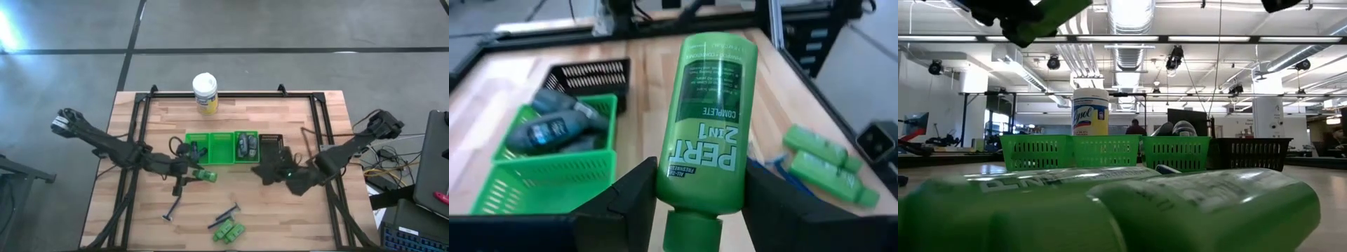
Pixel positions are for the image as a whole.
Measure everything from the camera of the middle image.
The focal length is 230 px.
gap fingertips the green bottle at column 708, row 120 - 0.029 m
